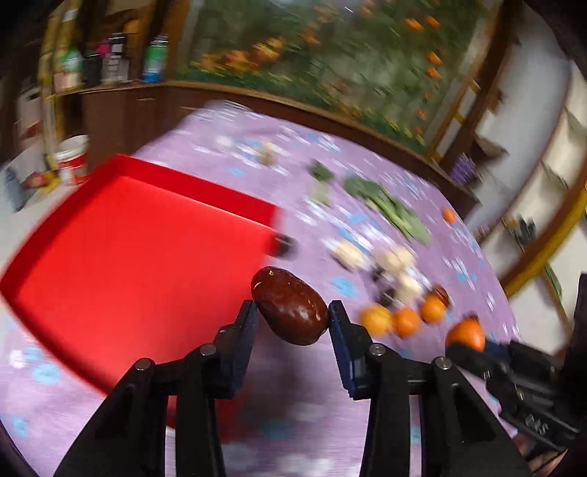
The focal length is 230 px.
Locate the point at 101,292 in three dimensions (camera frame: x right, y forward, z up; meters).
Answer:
(-0.164, 0.138, -0.038)

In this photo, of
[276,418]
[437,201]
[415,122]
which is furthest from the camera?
[415,122]

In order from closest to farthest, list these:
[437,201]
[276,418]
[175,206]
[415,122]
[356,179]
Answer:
1. [276,418]
2. [175,206]
3. [356,179]
4. [437,201]
5. [415,122]

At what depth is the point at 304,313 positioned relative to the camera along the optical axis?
108 mm

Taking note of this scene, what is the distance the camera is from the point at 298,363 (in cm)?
17.0

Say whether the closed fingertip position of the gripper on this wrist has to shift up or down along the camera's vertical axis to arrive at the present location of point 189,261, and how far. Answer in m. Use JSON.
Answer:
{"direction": "up", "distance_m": 0.022}

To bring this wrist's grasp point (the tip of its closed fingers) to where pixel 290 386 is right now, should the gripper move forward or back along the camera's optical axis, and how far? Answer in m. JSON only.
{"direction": "forward", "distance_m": 0.023}

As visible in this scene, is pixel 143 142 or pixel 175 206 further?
pixel 143 142

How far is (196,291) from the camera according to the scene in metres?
0.181

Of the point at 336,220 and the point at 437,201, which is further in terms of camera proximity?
the point at 437,201

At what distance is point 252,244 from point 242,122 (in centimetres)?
42.7

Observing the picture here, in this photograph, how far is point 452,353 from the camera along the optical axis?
0.119 metres

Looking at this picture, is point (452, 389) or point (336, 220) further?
point (336, 220)

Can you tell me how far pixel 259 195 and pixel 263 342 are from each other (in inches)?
8.12

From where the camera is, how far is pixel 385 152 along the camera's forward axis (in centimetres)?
127.3

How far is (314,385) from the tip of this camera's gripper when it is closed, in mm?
85

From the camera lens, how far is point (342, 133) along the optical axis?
3.951 ft

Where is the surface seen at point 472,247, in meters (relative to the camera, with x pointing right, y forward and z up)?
(0.499, 0.479, 0.000)

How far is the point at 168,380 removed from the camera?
2.52 inches

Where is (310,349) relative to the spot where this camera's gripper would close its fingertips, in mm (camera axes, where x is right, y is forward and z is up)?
(16, 52, -54)

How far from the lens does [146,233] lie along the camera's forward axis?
0.196 meters

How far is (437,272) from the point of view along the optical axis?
334mm

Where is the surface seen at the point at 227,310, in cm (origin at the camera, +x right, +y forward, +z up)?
(-5.6, 18.1, -5.4)

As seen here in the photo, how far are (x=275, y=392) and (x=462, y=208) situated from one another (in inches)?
73.00

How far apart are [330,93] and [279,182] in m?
1.134

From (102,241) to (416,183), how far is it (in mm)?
808

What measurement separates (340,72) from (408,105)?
50.4 cm
